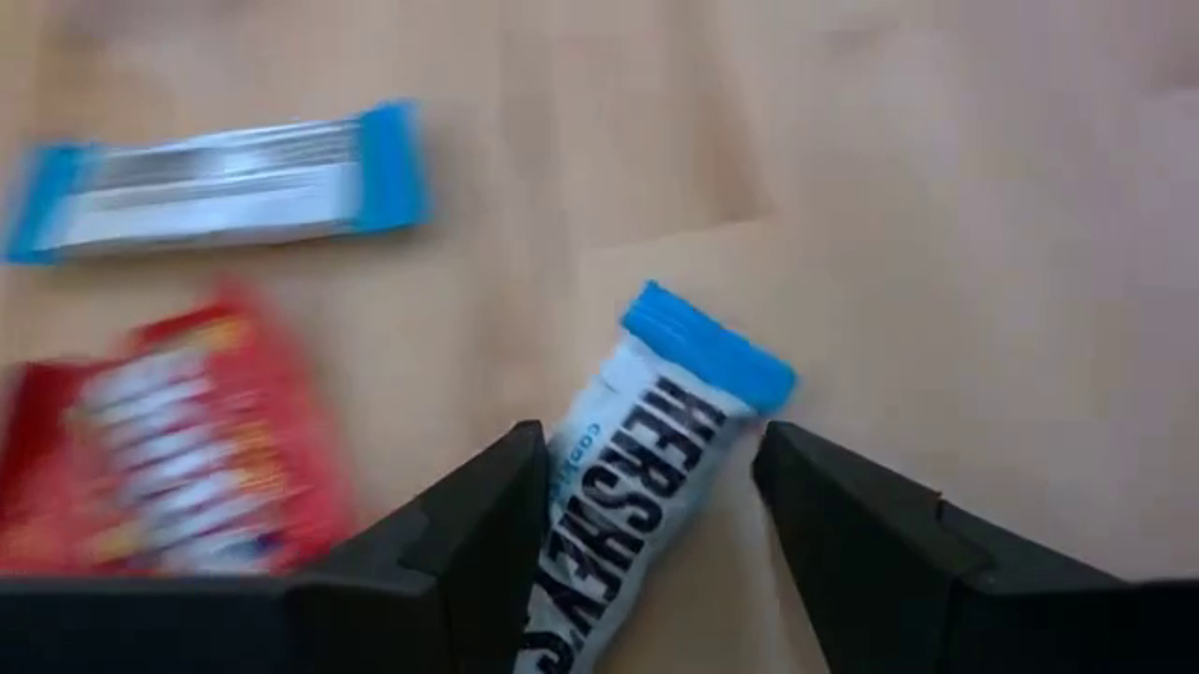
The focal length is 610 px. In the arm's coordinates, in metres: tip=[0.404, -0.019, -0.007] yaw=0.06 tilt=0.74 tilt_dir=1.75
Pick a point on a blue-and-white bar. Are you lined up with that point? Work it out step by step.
Blue-and-white bar: pixel (637, 470)
Where the gripper would land if lowered vertically: (660, 448)
Offset right in the picture ≈ -0.003 m
Offset up in the picture ≈ -0.006 m
Picture right, in the arm's axes = (cos(yaw), sin(yaw)) = (cos(0.06), sin(0.06)) = (0.998, 0.060)
Picture up, in the arm's axes = (-sin(yaw), cos(yaw)) = (-0.060, 0.998)
Move = offset right * picture right + offset up * picture up = -0.003 * (0.998, 0.060) + (-0.006) * (-0.060, 0.998) = (-0.003, -0.006) m
Target = tip + move = (0.404, -0.019) + (-0.003, -0.006) = (0.401, -0.025) m
Length of the move = sqrt((-0.003)^2 + (-0.006)^2) = 0.007 m
Lined up (within 0.02 m)? 0.007 < 0.02, so yes
